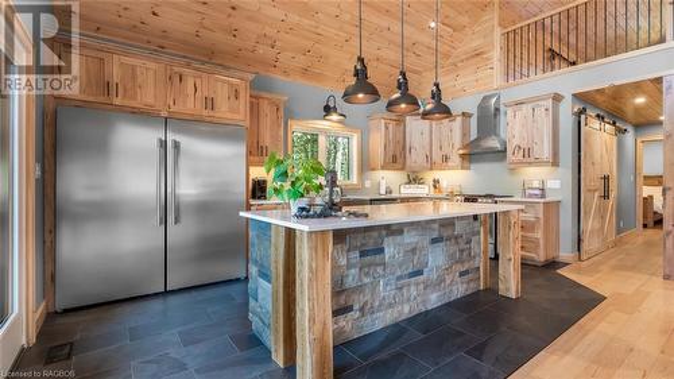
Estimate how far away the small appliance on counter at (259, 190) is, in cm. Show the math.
Edges: (259, 178), (259, 199)
Actual span ≈ 30.3 cm
Span in the image = 199 - 178 = 21 px
Focal length ≈ 320 px
Distance from the camera = focal length × actual span / span in the image = 320 × 30.3 / 21 = 461.7 cm
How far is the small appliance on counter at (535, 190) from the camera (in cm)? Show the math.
Edges: (522, 190), (545, 190)
Actual span ≈ 35.9 cm
Span in the image = 545 - 522 = 23 px
Distance from the camera = focal length × actual span / span in the image = 320 × 35.9 / 23 = 499.5 cm
